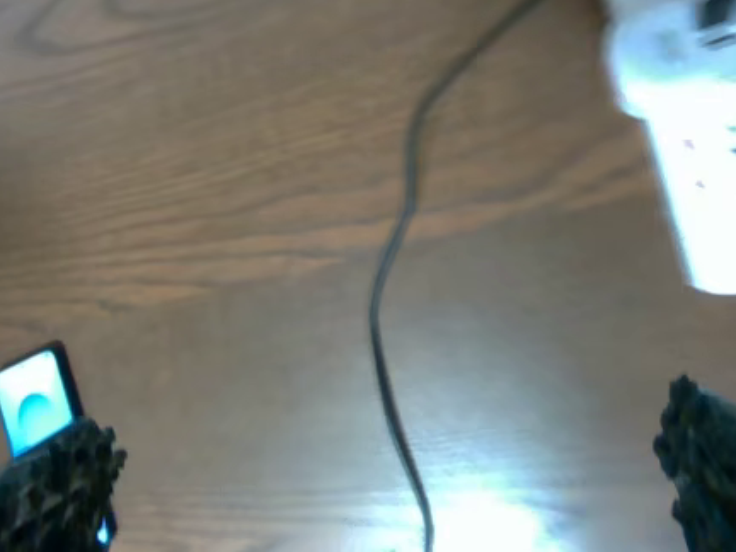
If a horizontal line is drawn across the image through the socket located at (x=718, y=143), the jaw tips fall below it.
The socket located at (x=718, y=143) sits 281 millimetres from the gripper's fingertips.
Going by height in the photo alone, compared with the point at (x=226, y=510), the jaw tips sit higher.
